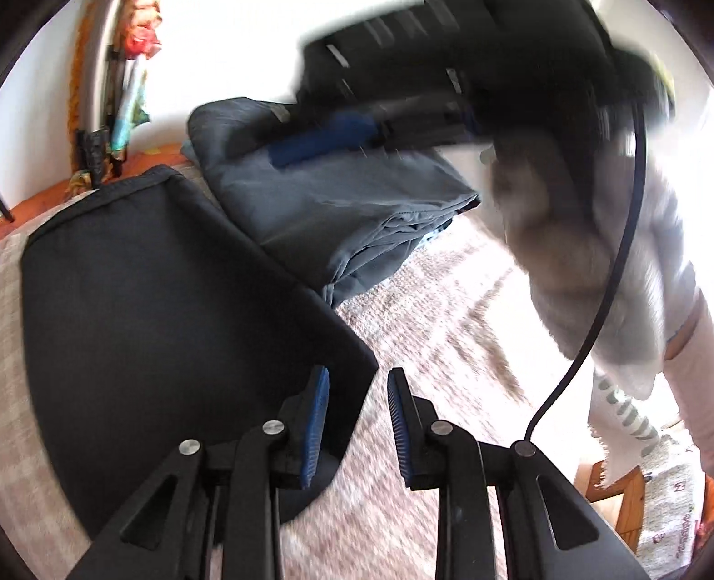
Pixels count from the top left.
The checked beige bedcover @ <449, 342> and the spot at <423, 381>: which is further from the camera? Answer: checked beige bedcover @ <449, 342>
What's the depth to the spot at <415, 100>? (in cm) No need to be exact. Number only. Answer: 7
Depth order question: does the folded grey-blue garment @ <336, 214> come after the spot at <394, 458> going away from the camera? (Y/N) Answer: Y
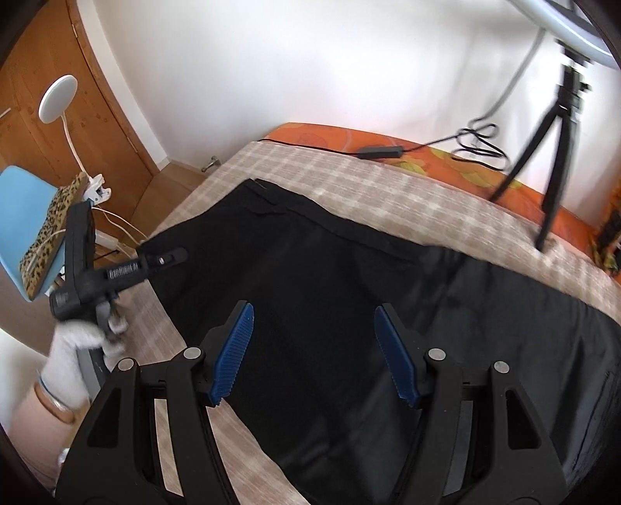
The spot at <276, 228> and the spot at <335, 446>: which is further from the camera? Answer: spot at <276, 228>
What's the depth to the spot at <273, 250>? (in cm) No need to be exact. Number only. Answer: 25
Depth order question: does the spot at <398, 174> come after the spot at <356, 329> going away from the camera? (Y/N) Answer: Y
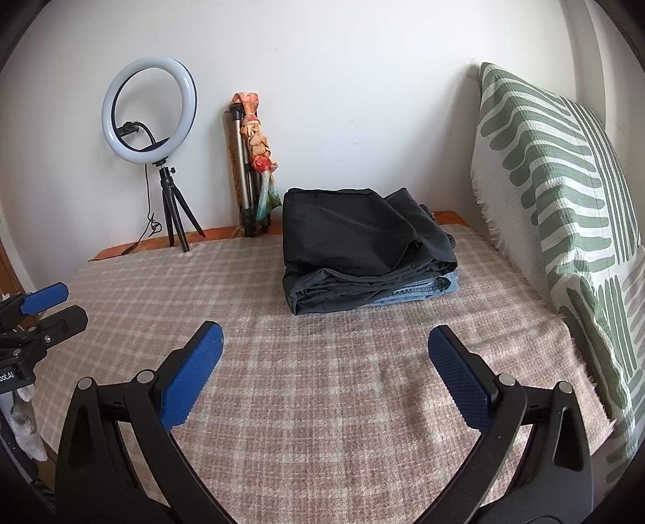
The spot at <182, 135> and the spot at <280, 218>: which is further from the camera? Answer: spot at <280, 218>
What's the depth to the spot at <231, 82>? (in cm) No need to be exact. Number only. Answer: 45
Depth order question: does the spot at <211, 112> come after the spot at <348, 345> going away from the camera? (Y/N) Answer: Y
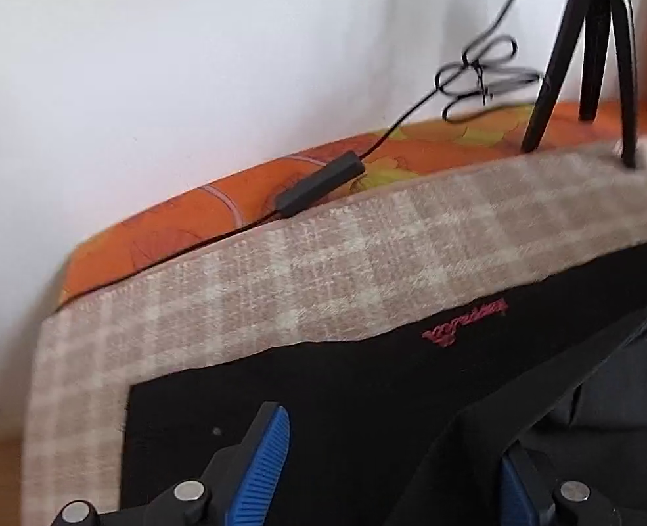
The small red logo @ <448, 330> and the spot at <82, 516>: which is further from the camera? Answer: small red logo @ <448, 330>
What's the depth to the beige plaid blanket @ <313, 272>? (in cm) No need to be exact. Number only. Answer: 24
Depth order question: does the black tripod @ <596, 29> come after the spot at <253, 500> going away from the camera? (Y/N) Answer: Y
